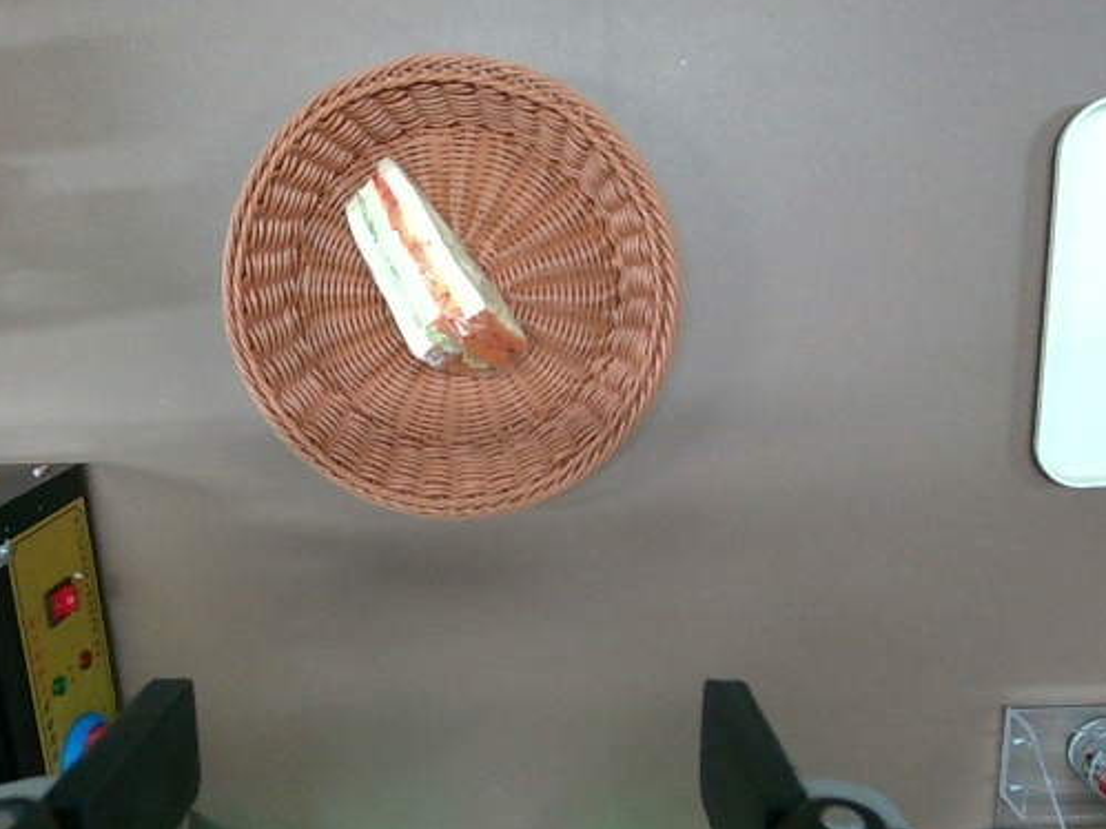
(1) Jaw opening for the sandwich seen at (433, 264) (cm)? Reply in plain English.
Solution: From the image, the width of the sandwich seen at (433, 264) is estimated at 5.5 cm.
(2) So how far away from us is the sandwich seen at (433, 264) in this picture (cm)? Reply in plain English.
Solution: In camera coordinates, the sandwich seen at (433, 264) has a depth of 50.2 cm.
